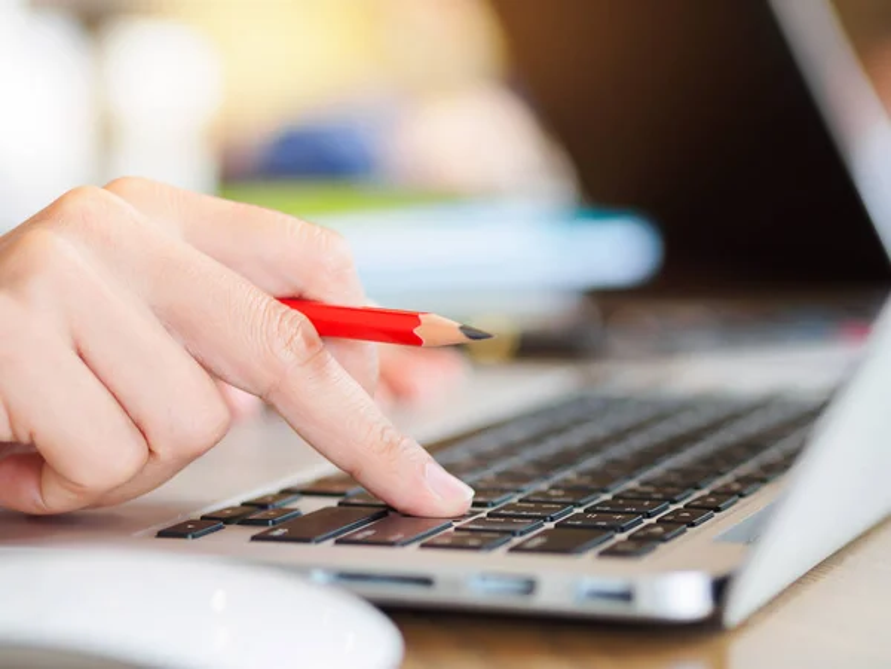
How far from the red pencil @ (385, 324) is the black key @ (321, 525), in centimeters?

Around 4.8 cm.

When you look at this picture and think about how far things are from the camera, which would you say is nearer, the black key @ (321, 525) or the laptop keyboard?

The black key.

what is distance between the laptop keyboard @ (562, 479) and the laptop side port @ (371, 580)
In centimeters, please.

Around 10.4 cm.

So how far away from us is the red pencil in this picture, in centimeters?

Around 42.3 cm.

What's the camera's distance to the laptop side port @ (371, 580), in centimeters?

Around 37.7 cm.

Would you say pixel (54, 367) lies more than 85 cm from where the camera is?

No.

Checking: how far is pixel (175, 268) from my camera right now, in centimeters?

Around 42.4 cm.

